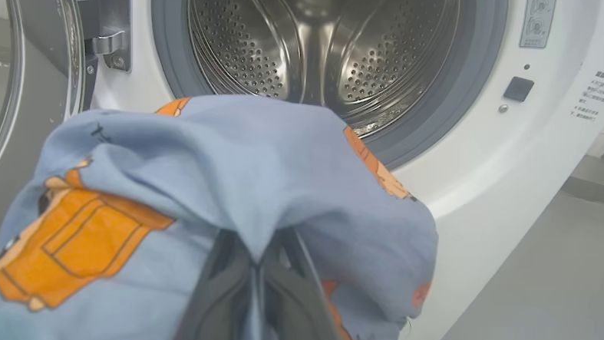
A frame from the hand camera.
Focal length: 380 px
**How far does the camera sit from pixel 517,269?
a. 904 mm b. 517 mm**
a

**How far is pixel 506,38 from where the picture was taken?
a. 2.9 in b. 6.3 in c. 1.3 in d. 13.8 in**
d

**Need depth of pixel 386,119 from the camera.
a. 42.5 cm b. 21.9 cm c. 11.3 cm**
a

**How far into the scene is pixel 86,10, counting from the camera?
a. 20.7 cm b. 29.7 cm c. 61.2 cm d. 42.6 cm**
b

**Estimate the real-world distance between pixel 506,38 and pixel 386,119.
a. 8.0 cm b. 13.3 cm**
b

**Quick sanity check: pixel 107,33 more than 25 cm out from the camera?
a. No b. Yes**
b

